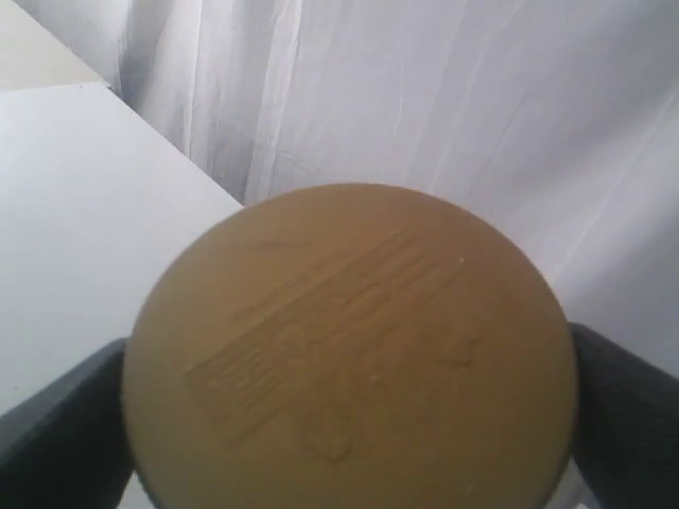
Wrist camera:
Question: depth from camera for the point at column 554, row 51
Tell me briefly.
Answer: Looks like 23 inches.

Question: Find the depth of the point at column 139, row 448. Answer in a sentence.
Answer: I'd say 3 inches.

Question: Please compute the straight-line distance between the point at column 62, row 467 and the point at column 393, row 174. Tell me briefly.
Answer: Roughly 29 inches in a straight line.

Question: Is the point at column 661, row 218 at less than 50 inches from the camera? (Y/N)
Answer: Y

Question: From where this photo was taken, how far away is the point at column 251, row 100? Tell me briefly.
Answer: 38 inches from the camera.

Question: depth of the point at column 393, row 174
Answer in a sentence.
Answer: It's 32 inches away.

